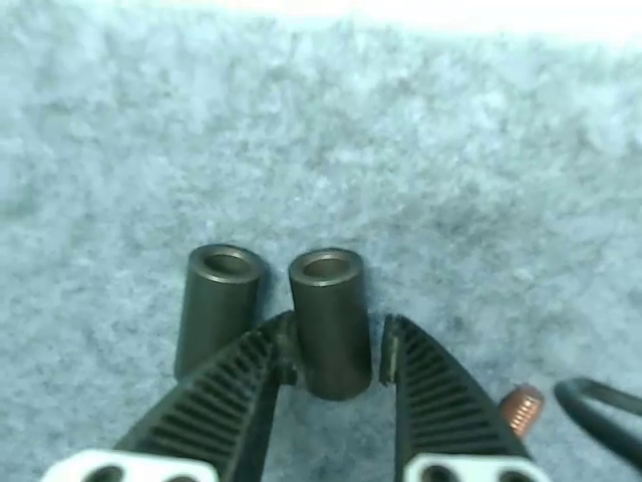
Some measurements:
point (x=48, y=23)/point (x=577, y=434) farther from lens	point (x=577, y=434)
point (x=81, y=332) farther than point (x=184, y=424) by	1.5 inches
point (x=337, y=112) depth (from camera)	3.8 inches
measured distance point (x=81, y=332) to point (x=386, y=191)	3.6 inches
point (x=556, y=304) depth estimate	4.6 inches
